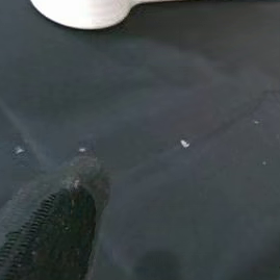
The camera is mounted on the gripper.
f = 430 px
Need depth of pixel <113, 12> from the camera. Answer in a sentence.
I'd say 23.9 centimetres.
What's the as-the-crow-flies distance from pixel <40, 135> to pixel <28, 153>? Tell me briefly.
Close to 1.0 centimetres.
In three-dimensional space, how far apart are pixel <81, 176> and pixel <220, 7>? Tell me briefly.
22.7 centimetres
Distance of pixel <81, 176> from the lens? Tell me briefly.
Approximately 9.0 centimetres.
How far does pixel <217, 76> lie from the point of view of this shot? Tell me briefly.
Roughly 24.5 centimetres.
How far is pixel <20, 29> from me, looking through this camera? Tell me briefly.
Roughly 23.3 centimetres from the viewpoint.
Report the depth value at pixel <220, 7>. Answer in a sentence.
I'd estimate 28.4 centimetres.
